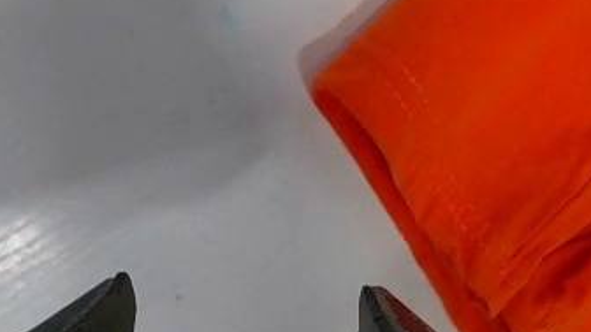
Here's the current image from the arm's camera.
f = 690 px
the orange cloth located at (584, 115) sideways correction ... 10.3 cm to the right
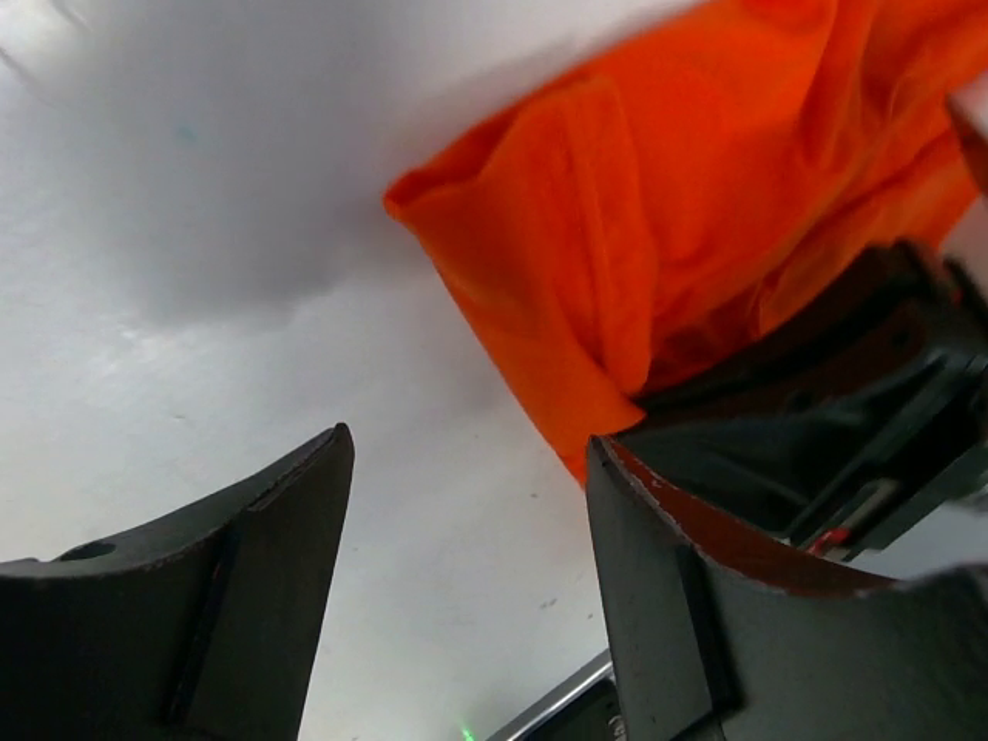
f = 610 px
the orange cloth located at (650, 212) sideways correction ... 6.0 cm to the right
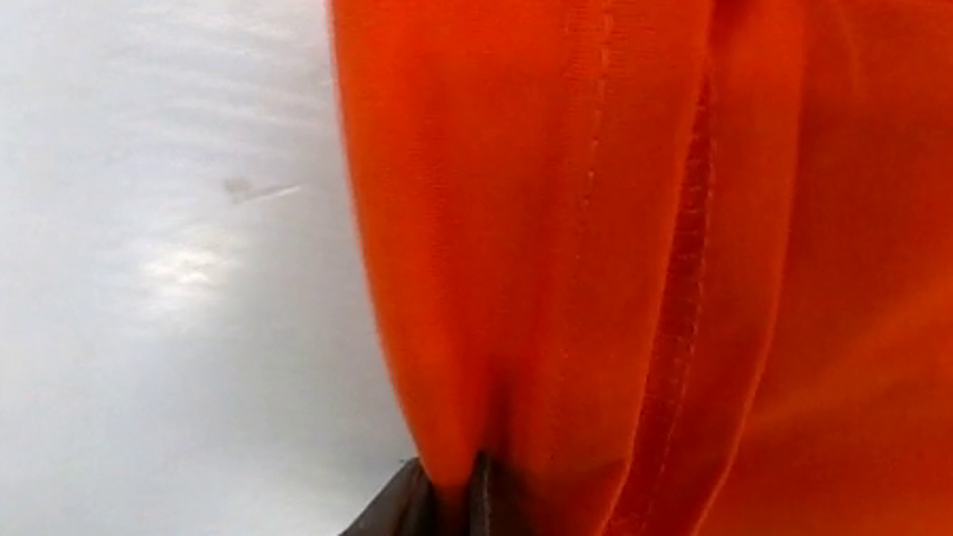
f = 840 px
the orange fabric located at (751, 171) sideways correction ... 4.6 cm to the right
